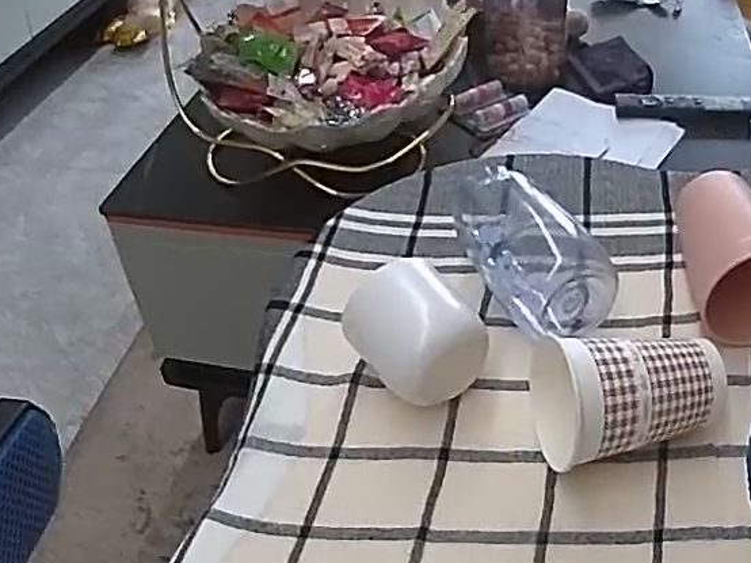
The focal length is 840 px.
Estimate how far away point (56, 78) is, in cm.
208.1
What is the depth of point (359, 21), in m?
0.913
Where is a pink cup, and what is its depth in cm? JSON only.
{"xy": [742, 255], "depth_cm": 45.4}
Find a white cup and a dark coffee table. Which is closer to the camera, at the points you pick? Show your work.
White cup: pixel (416, 334), depth ~ 44.8 cm
Dark coffee table: pixel (687, 19), depth ~ 111.5 cm
Depths: 44.8 < 111.5
Answer: white cup
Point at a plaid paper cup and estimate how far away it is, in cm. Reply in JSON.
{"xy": [626, 399], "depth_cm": 40.0}
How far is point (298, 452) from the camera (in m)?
0.453
